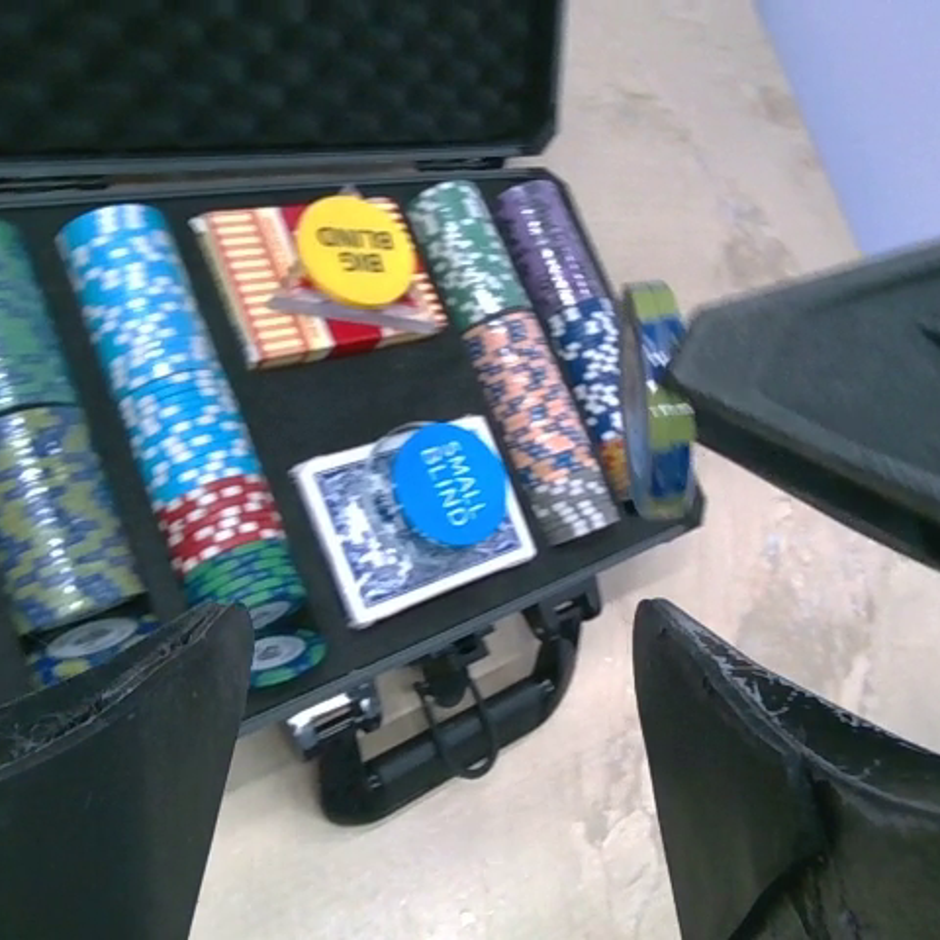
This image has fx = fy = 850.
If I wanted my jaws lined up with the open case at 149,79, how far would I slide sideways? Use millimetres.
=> Probably 124 millimetres to the left.
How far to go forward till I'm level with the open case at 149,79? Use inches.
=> 10.2 inches ahead.
